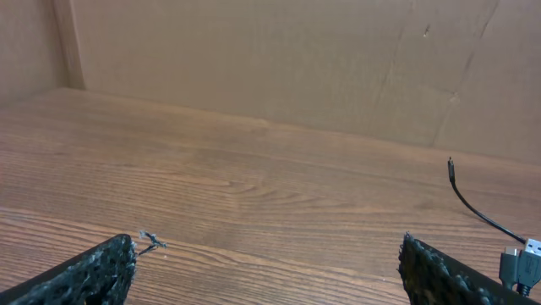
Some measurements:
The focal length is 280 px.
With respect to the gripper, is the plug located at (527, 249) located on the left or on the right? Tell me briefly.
Horizontally, the plug located at (527, 249) is offset from the gripper to the right.
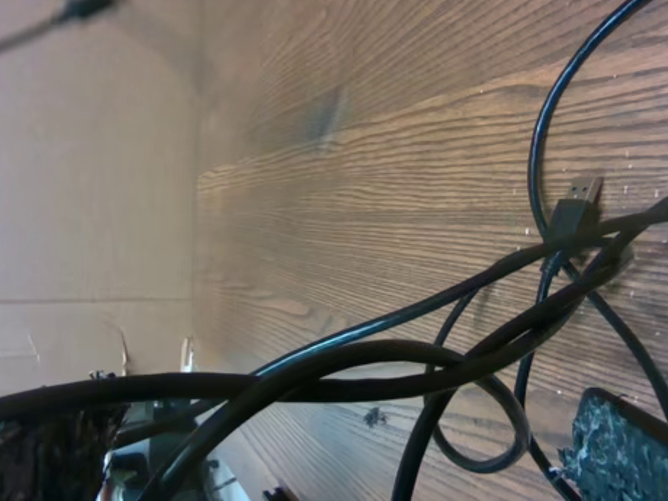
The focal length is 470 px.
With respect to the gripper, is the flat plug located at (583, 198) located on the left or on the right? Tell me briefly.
Horizontally, the flat plug located at (583, 198) is offset from the gripper to the right.
